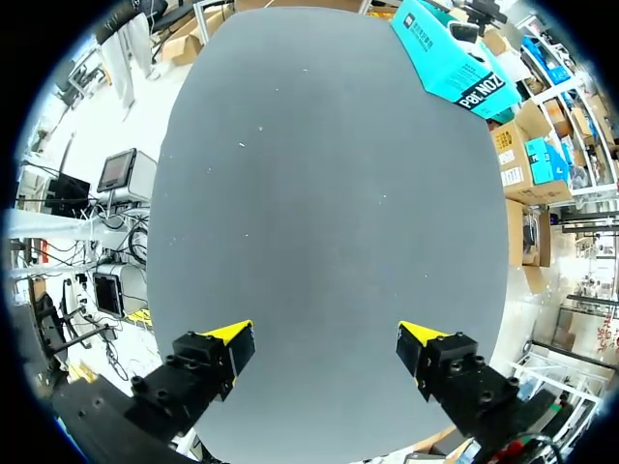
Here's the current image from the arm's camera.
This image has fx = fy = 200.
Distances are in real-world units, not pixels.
Input: Please give distance of the point at (x=490, y=250) from the point at (x=387, y=292).
Output: That's roughly 0.263 metres.
Input: depth of the point at (x=326, y=326)
Output: The depth is 0.254 metres.
Input: Need depth of the point at (x=413, y=310) from the camera.
Output: Around 0.275 metres.
Input: camera to the point at (x=232, y=408) distance pls
Output: Around 0.228 metres.
Input: From this vantage point, how far off is the point at (x=387, y=292)?
Output: About 0.268 metres from the camera.
Input: Estimate how far from the lens the point at (x=442, y=261) is.
Output: I'd estimate 0.285 metres.
Input: How far back from the lens is the point at (x=281, y=392)?
Output: Maybe 0.242 metres.
